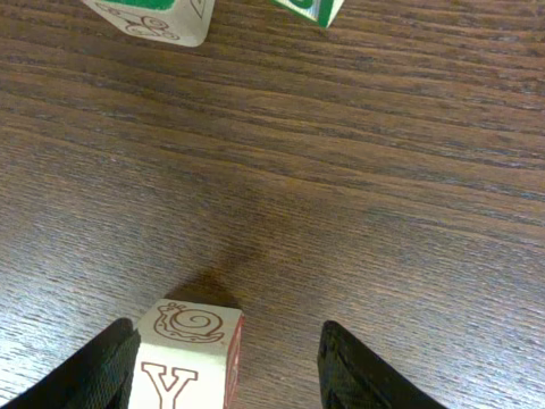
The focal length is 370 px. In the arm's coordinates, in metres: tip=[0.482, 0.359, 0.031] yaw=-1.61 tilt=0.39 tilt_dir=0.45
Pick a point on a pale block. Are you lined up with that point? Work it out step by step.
Pale block: pixel (189, 353)
Spot straight below the gripper: (244, 293)
Offset right in the picture ≈ -0.011 m
Offset up in the picture ≈ -0.008 m
Picture right, in the arm's axes = (cos(yaw), sin(yaw)) = (cos(-1.61), sin(-1.61)) = (-0.039, -0.999)
Picture up, in the arm's axes = (-sin(yaw), cos(yaw)) = (0.999, -0.039)
Move = offset right × picture right + offset up × picture up = -0.011 × (-0.039, -0.999) + (-0.008) × (0.999, -0.039) = (-0.008, 0.011) m
Target = tip + move = (0.482, 0.359) + (-0.008, 0.011) = (0.474, 0.370) m
Length of the move = √((-0.008)² + 0.011²) = 0.014 m
Lined up (within 0.02 m)? 0.014 < 0.02, so yes
